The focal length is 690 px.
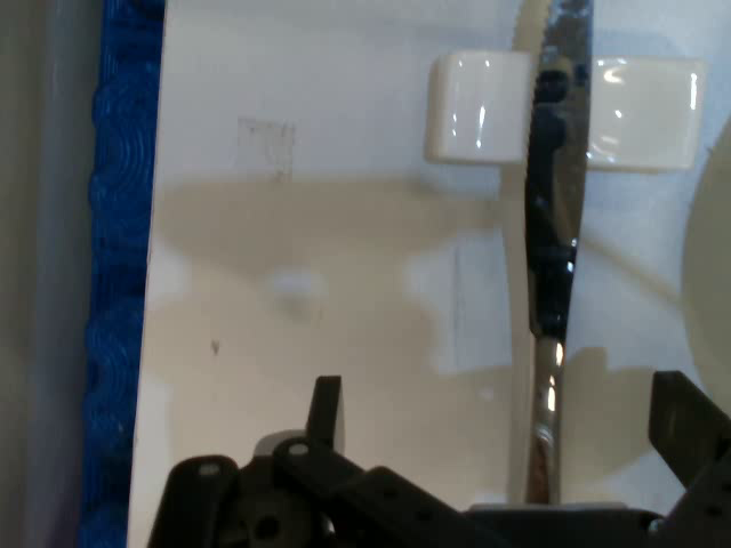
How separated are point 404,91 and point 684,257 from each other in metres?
0.104

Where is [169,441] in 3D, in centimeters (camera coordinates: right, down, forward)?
(-7.2, 6.1, 25.3)

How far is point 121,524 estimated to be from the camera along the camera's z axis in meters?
0.500

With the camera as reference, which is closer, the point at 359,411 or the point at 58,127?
the point at 359,411

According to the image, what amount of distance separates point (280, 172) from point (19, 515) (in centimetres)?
42.3

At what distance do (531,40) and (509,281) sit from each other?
0.250 ft

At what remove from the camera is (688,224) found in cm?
22.0

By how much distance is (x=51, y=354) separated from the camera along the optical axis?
518 millimetres

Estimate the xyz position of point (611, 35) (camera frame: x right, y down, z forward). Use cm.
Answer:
(7.5, -7.3, 21.3)

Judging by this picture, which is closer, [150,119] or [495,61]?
[495,61]

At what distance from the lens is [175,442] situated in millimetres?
253

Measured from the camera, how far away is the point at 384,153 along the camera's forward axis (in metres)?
0.227

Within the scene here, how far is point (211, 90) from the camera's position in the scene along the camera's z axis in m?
0.230

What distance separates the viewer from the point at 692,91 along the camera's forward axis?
0.195 metres

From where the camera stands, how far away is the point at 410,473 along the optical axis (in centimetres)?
24.5

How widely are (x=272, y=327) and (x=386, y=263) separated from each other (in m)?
0.046

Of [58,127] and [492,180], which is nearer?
[492,180]

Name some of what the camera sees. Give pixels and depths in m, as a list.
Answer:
- knife (556, 228): 0.201 m
